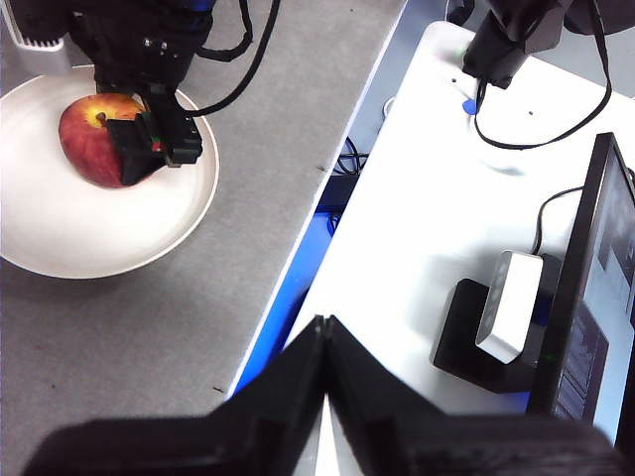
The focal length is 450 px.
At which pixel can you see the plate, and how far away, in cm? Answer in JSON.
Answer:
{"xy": [120, 239], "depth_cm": 38.3}

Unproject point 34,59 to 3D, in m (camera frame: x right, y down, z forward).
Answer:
(-0.194, -0.120, 0.301)

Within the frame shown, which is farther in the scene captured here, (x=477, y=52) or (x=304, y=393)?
(x=477, y=52)

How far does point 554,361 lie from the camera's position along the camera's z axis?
0.325 m

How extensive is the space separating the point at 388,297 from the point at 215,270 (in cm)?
18.7

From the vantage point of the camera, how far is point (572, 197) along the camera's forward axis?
564mm

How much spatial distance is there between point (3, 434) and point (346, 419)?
0.351 metres

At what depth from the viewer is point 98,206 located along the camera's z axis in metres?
0.389

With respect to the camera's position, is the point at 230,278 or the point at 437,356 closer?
the point at 230,278

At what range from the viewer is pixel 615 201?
0.405 metres

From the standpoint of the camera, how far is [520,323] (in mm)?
407

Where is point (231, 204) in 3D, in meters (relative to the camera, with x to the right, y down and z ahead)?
(-0.086, -0.031, 0.417)

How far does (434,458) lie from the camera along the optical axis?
52 mm

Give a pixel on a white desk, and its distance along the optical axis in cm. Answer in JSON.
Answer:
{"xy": [417, 249], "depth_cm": 50.3}

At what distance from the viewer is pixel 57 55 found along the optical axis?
0.997ft

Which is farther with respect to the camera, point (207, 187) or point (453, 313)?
point (453, 313)

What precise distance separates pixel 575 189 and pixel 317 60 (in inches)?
13.89

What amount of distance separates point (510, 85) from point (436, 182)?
0.192 meters

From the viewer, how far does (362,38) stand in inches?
20.21

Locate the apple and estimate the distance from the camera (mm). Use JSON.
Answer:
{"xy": [87, 139], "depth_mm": 364}
